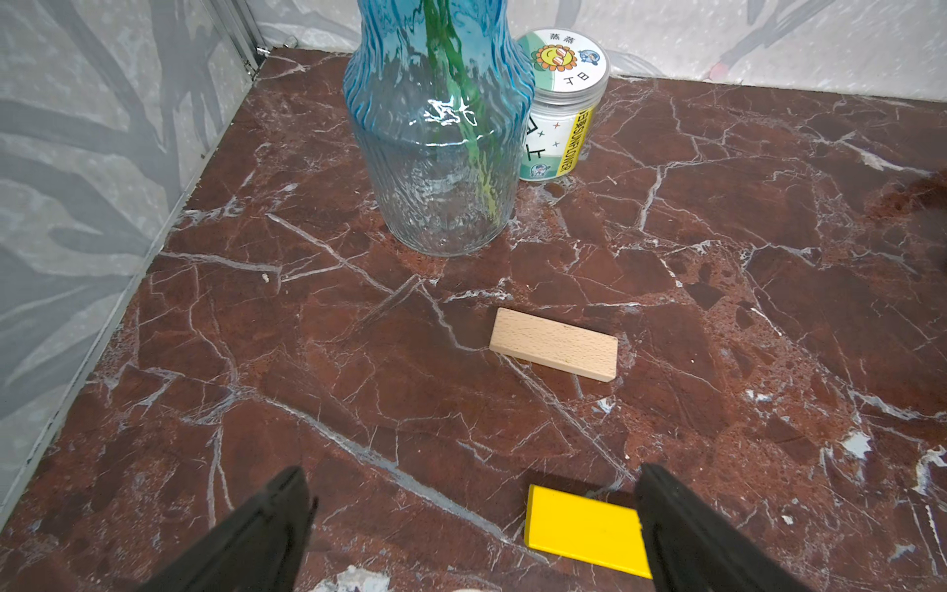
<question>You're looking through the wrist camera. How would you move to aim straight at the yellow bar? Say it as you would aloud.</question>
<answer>right six centimetres and down eleven centimetres</answer>
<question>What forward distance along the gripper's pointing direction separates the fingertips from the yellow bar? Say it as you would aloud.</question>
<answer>five centimetres</answer>
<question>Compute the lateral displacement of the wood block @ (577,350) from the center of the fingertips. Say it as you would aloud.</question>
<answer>right eight centimetres</answer>
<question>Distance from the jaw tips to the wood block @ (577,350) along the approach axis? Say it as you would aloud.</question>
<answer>thirteen centimetres</answer>
